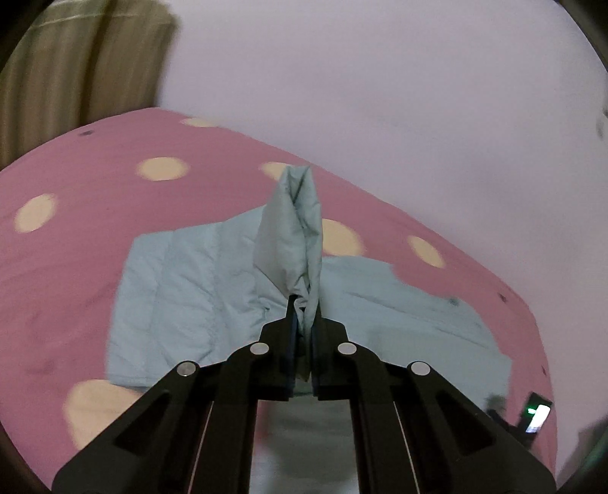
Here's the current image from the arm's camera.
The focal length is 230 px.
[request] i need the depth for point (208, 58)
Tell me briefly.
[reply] Point (208, 58) appears at a camera distance of 56.3 centimeters.
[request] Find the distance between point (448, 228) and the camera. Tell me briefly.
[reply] Seen from the camera, point (448, 228) lies at a depth of 65.2 centimeters.
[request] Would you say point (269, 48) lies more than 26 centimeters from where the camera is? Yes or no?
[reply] Yes.
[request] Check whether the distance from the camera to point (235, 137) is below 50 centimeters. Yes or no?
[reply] No.
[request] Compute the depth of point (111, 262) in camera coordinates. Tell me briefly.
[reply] In this image, the depth of point (111, 262) is roughly 23.4 centimeters.
